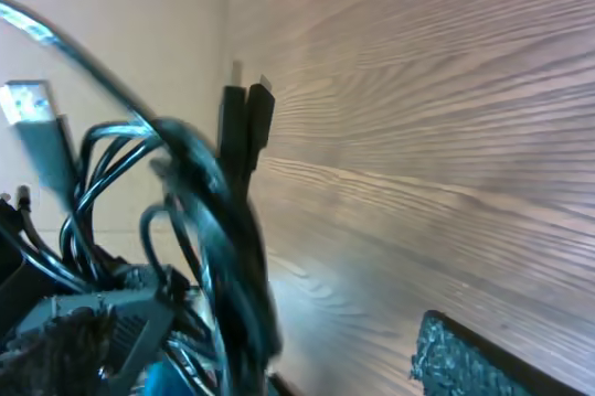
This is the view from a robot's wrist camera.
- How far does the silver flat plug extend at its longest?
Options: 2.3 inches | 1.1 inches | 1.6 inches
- 1.6 inches
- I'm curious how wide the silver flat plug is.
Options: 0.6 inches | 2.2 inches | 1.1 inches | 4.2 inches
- 0.6 inches
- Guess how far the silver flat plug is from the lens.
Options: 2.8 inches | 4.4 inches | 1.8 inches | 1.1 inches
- 4.4 inches
